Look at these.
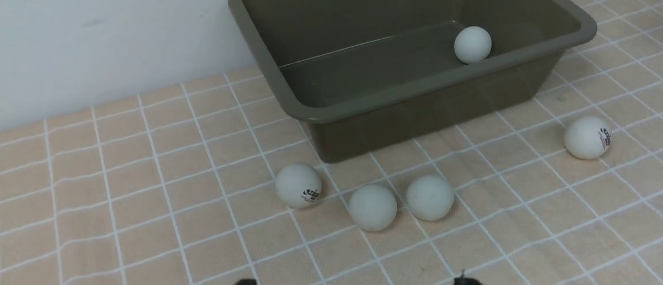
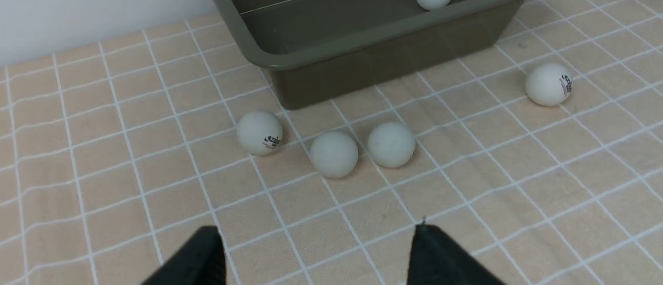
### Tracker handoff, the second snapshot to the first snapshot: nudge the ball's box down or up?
Down

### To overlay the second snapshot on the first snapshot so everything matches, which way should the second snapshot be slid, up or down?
Down

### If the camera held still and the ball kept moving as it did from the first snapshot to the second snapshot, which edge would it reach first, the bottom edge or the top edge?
The top edge

